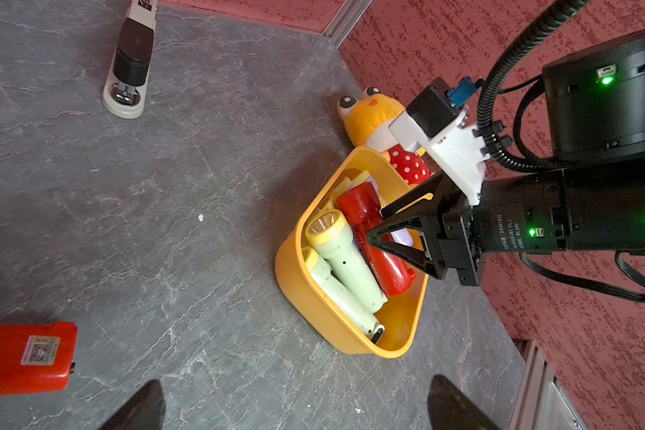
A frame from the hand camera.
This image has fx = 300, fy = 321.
(1) Relative to the gripper, how far over to the left or right is the orange-yellow plastic tray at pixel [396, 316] (centimeters)?
Solution: 11.4 cm right to line up with the orange-yellow plastic tray.
(2) I need the approach-axis distance from the fingertips to the orange-yellow plastic tray. [centimeters]
Solution: The orange-yellow plastic tray: 19.8 cm.
